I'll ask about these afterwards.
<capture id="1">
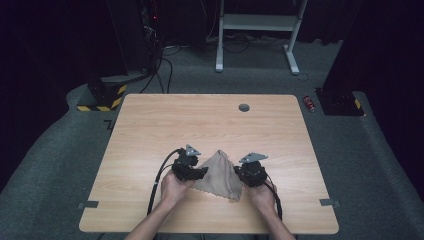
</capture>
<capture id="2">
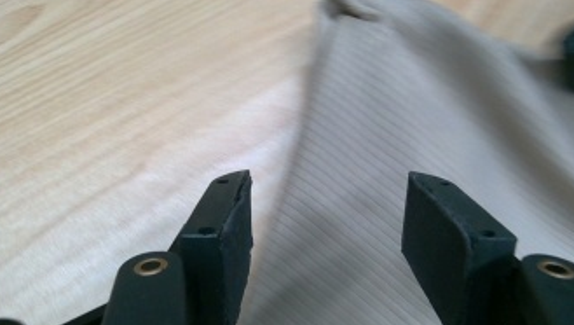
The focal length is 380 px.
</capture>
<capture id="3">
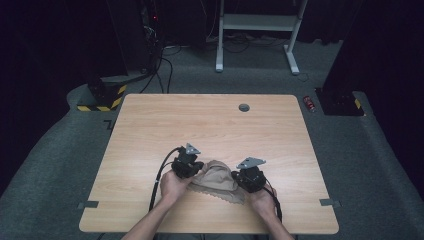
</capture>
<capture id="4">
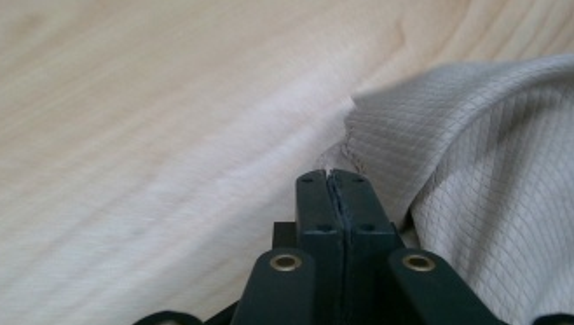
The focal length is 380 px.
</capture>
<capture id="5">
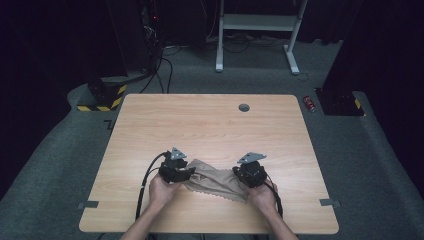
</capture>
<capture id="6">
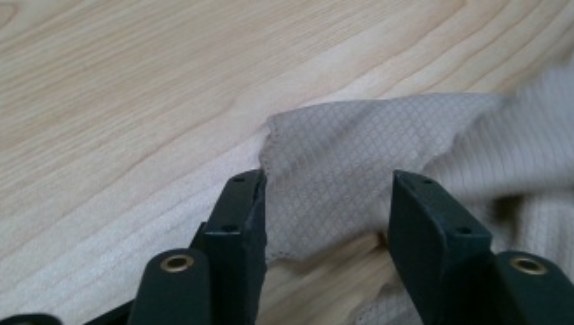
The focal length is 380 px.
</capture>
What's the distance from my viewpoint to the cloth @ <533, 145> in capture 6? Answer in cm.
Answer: 11.3
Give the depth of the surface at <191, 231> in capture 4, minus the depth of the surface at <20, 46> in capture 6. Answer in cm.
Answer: -2.2
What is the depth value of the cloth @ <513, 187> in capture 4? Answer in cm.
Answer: 9.7
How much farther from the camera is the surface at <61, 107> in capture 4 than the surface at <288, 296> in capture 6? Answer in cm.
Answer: 3.5
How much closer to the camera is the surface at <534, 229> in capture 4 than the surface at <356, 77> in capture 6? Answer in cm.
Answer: 6.5
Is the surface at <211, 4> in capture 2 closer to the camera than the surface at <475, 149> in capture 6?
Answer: no
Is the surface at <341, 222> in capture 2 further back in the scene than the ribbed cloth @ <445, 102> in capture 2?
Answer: no
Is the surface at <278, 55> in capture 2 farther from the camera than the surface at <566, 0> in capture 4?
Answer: no
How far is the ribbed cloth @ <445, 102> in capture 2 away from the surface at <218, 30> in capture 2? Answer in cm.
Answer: 10.5
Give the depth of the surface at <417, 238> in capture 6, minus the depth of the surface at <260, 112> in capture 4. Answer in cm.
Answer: -7.7
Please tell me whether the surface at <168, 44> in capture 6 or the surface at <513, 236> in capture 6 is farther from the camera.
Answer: surface at <168, 44> in capture 6
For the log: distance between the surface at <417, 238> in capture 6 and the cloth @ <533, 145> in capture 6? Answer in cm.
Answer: 6.1
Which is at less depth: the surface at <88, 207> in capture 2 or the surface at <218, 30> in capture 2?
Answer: surface at <88, 207> in capture 2
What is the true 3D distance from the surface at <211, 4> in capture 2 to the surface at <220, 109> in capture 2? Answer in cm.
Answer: 5.8
